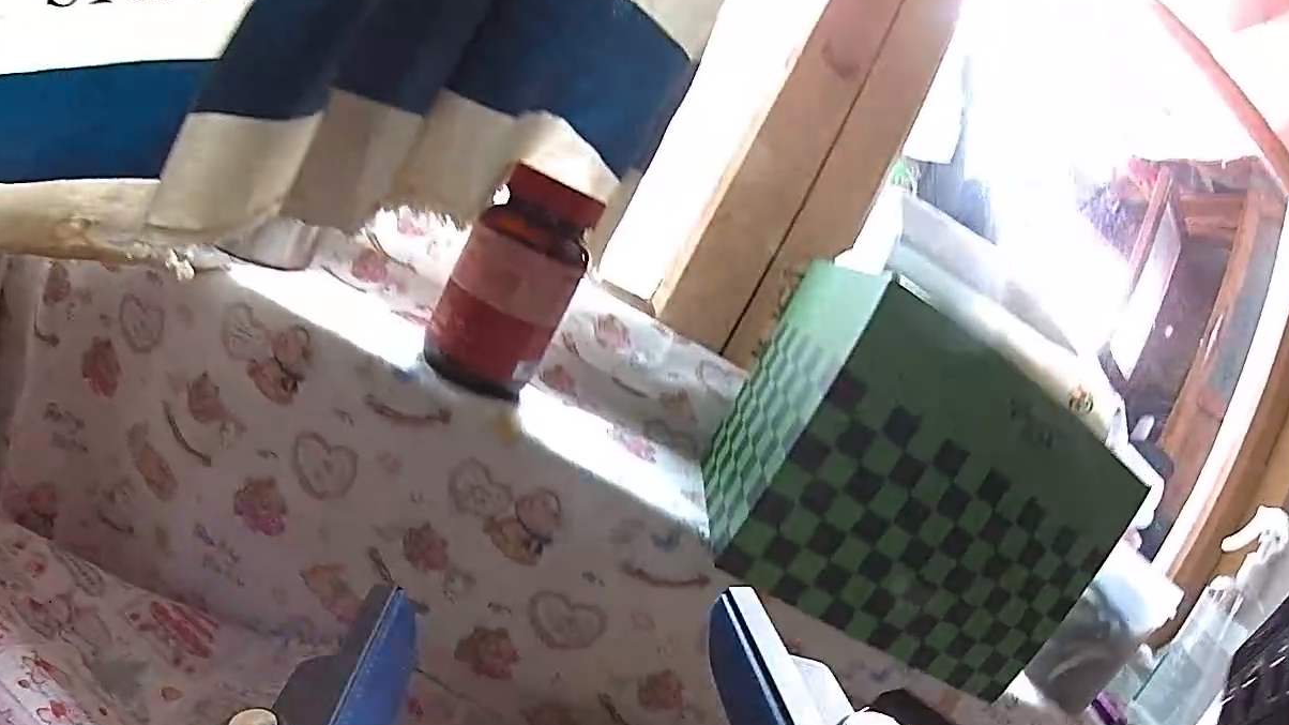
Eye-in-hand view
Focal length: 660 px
Would you say the red-brown jar is wider than 0.039 m?
Options: No | Yes
Yes
In which horizontal direction must the green checkered box at [892, 479] be translated to be centred in the frame?
Options: right | left
left
Imagine someone sliding the green checkered box at [892, 479] over to the red-brown jar. Right or left, in the image?
Options: left | right
left
The red-brown jar won't move. To reach it, does the green checkered box at [892, 479] go up or down in the image?
Options: down | up
up
